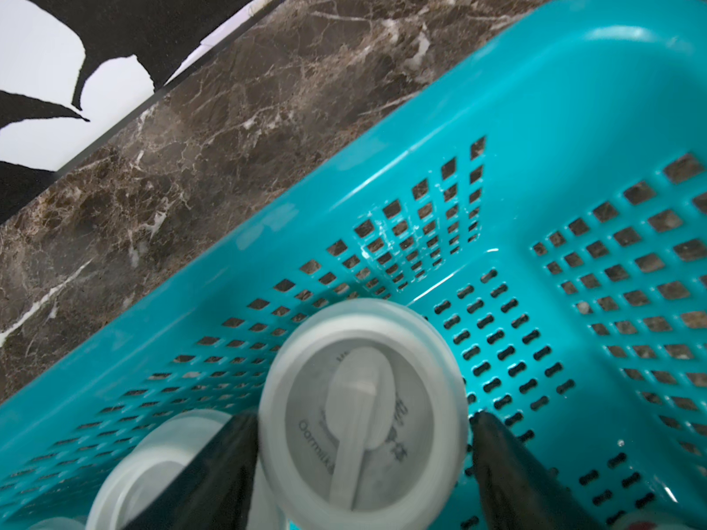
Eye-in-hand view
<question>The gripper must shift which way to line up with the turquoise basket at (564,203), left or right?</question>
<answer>right</answer>
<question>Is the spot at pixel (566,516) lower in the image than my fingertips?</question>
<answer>yes</answer>
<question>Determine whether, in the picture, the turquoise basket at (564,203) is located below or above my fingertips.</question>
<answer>above</answer>
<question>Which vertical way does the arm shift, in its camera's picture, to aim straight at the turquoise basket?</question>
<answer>up</answer>
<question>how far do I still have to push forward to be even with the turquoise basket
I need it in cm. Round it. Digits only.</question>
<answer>5</answer>
